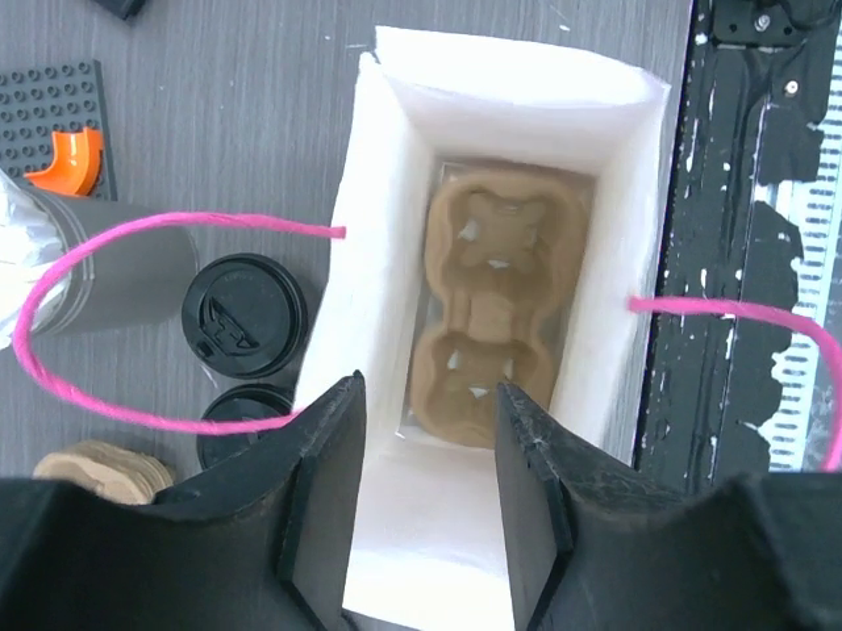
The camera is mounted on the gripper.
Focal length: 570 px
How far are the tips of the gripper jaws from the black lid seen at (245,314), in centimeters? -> 28.0 cm
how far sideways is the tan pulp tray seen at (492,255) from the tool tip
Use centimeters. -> right by 4.5 cm
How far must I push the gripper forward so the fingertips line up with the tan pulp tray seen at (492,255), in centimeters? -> 23.4 cm
